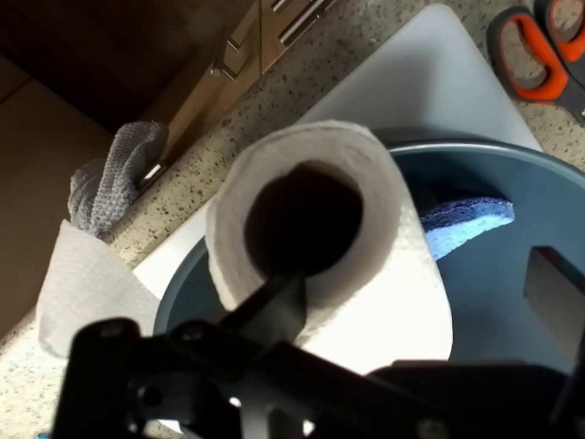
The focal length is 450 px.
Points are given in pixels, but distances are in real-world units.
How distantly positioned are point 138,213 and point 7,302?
421 mm

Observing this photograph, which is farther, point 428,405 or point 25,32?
point 25,32

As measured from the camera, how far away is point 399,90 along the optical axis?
306 millimetres

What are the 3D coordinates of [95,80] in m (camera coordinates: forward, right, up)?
(1.118, -0.471, 0.335)

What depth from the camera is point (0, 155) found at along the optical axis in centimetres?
82.5

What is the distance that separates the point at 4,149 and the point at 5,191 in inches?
4.06

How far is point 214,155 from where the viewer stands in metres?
0.336

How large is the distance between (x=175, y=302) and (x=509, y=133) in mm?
264

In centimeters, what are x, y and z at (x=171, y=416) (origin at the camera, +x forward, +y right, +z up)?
(8.7, -2.3, -3.7)

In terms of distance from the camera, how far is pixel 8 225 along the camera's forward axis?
2.439ft

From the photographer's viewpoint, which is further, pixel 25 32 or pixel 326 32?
pixel 25 32

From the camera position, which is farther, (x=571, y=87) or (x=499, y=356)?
(x=499, y=356)

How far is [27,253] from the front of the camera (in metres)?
0.734

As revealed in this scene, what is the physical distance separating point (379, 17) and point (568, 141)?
0.613 ft

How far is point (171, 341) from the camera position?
103mm

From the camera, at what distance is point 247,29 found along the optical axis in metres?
0.686

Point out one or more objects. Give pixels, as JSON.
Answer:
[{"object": "blue bowl", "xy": [569, 213]}]

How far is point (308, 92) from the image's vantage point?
310 millimetres
